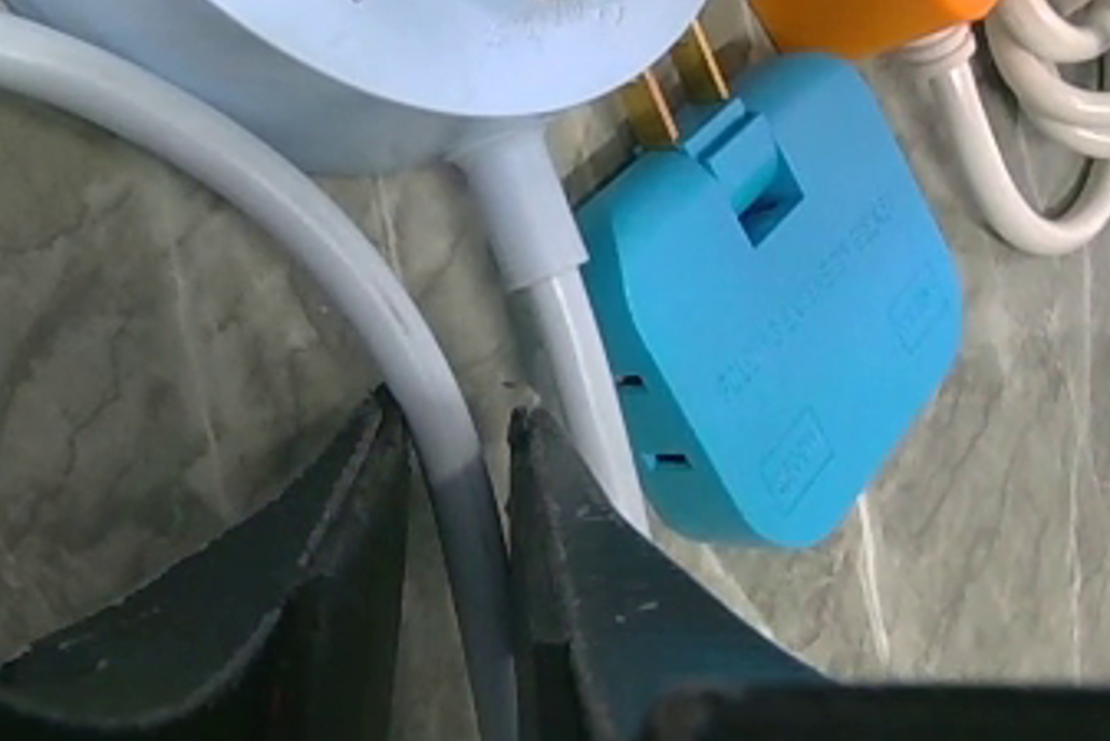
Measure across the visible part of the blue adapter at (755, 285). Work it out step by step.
True span ≈ 5.6 cm
Edge pixels: (683, 140), (858, 491)
Span in the image = √((858 - 683)² + (491 - 140)²) = 392 px
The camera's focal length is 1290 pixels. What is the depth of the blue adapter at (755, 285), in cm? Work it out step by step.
Depth = focal length × true span / span in the image = 1290 × 5.6 / 392 = 18.4 cm
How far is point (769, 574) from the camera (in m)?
0.19
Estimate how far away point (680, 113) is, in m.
0.18
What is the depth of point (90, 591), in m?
0.13
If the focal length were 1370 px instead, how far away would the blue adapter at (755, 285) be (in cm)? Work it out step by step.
Depth = focal length × true span / span in the image = 1370 × 5.6 / 392 = 19.6 cm
